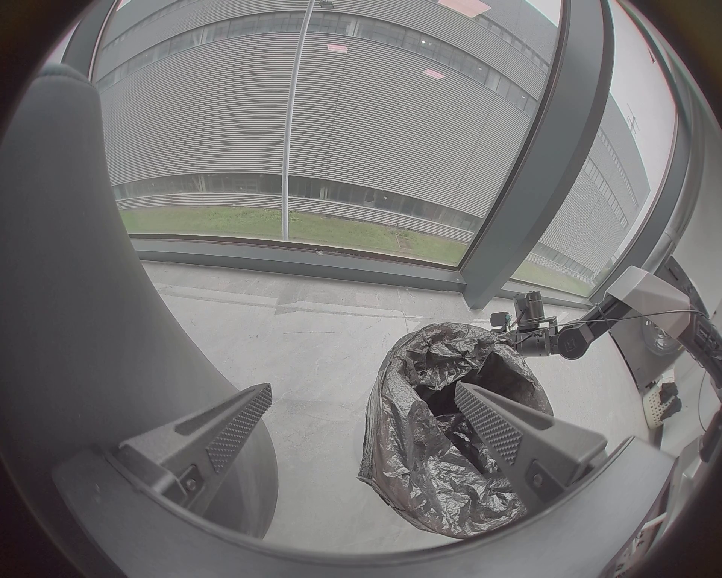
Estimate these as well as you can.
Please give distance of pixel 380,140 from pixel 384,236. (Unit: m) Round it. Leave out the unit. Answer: 0.27
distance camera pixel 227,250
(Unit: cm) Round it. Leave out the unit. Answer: 50
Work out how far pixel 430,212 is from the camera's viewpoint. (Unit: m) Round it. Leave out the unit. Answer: 0.55
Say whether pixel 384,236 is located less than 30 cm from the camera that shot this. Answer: No.
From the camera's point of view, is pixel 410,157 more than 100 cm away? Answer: No.
